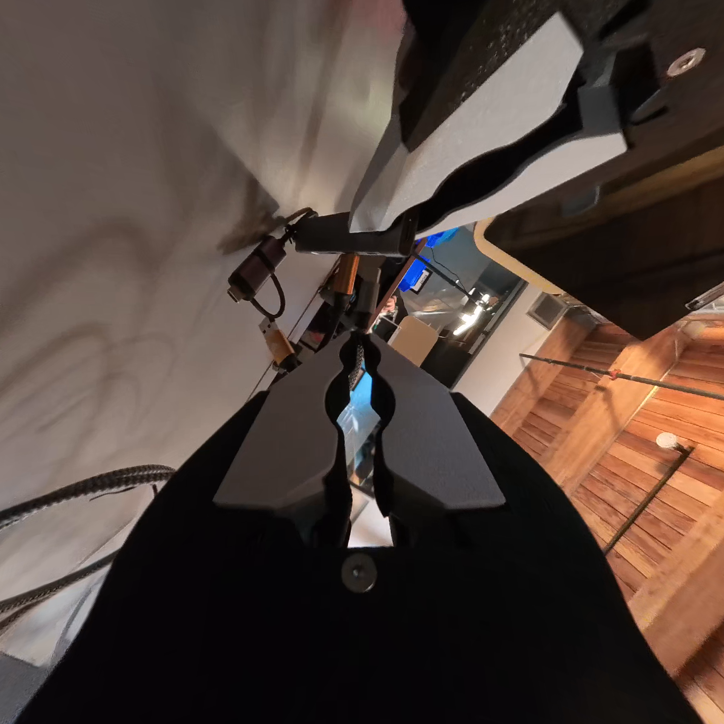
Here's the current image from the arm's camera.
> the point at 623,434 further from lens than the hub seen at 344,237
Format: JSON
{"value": true}
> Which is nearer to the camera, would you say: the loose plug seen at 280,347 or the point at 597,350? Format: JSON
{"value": "loose plug seen at 280,347"}
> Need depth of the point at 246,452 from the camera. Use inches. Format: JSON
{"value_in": 3.0}
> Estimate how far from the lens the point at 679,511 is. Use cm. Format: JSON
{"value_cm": 215.2}
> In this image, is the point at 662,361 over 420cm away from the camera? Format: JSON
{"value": false}
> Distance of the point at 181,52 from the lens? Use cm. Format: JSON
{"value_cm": 7.5}
